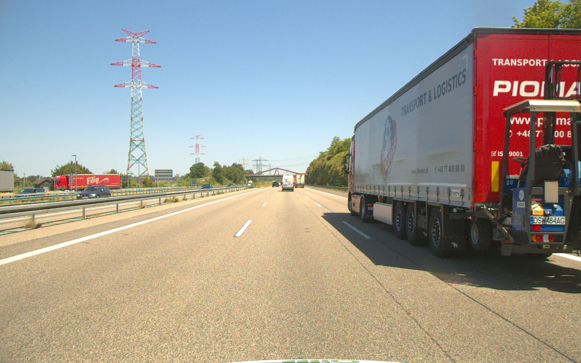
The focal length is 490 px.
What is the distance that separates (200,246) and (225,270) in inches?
129

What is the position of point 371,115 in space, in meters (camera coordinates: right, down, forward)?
(2.81, -2.24, 18.11)

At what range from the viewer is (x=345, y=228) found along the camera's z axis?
1656 centimetres

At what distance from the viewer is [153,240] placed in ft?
41.8

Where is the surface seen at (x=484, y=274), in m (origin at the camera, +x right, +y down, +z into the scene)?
(3.09, 1.48, 7.95)

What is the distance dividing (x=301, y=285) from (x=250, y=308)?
157 cm

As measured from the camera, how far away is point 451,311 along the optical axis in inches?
233

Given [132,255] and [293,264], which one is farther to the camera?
[132,255]

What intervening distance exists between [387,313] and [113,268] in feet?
17.0

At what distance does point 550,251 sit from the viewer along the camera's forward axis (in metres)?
6.57

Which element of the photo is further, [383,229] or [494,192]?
[383,229]

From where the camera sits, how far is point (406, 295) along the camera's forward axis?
6874 mm

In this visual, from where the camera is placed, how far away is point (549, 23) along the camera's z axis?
7213 millimetres

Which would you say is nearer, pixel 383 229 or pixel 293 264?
pixel 293 264

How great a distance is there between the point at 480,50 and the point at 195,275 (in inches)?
226

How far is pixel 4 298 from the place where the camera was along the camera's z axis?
20.8 feet

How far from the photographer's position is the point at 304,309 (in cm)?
593

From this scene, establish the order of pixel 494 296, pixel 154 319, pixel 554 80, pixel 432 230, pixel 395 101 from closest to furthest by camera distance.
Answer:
pixel 154 319 < pixel 494 296 < pixel 554 80 < pixel 432 230 < pixel 395 101

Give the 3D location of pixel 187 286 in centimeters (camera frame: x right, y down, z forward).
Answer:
(-160, 152, 724)

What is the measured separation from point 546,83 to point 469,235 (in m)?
2.87

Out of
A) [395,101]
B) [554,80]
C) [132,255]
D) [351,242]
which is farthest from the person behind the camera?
[395,101]

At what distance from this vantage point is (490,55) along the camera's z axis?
24.2 feet

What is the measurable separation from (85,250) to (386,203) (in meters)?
9.90
